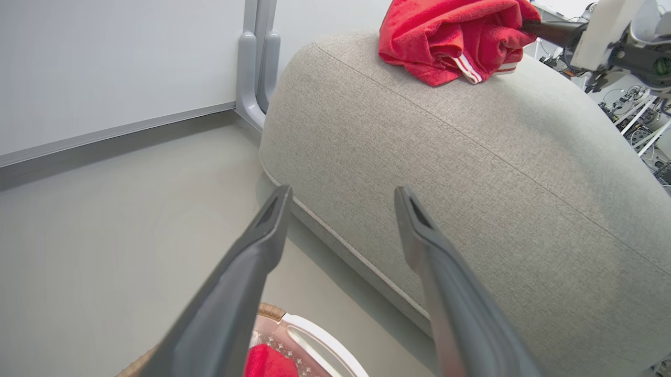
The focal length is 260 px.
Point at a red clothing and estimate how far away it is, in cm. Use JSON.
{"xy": [451, 38], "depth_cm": 26.5}
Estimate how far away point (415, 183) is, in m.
0.282
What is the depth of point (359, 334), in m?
0.429
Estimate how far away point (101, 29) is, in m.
0.357
